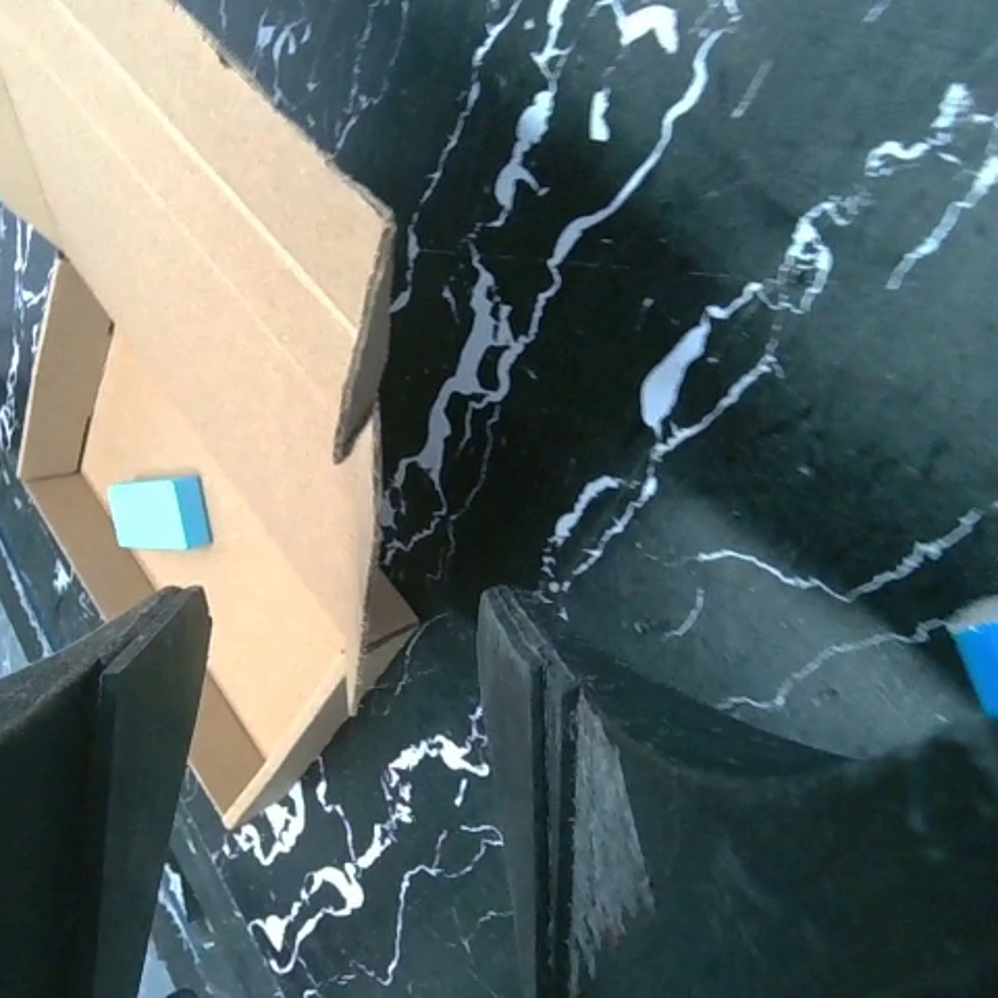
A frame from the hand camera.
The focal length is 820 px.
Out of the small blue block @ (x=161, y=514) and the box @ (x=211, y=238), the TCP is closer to the box.
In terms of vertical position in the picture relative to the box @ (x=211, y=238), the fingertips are further down.
